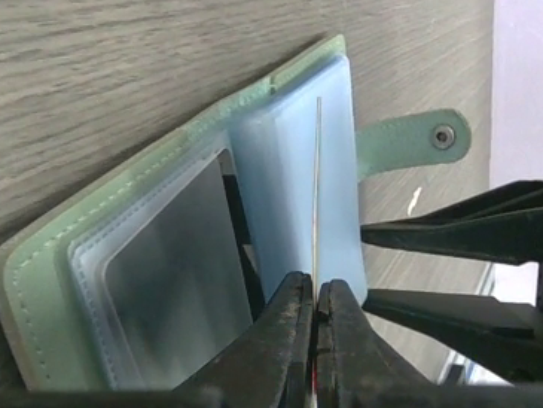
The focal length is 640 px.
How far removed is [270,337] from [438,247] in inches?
5.47

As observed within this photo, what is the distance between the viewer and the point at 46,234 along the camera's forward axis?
0.376 feet

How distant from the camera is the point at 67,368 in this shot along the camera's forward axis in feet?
0.393

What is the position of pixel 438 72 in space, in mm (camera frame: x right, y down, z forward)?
(102, -80, 385)

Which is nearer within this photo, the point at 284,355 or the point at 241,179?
the point at 284,355

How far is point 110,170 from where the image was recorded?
132mm

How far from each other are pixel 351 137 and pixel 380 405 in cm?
18.7

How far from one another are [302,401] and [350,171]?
14.0 cm

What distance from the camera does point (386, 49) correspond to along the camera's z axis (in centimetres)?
29.2

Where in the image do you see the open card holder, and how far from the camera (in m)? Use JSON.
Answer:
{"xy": [183, 258], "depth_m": 0.148}

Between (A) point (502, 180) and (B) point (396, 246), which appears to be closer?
(B) point (396, 246)

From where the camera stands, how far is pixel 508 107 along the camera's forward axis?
0.597 metres

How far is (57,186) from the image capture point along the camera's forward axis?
4.74 inches

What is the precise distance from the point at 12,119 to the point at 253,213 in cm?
7.6

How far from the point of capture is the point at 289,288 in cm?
13.7

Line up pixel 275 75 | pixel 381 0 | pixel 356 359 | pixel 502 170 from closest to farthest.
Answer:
1. pixel 356 359
2. pixel 275 75
3. pixel 381 0
4. pixel 502 170

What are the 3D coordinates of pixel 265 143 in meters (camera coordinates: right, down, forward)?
(-0.001, -0.016, 0.169)

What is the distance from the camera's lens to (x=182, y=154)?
0.490ft
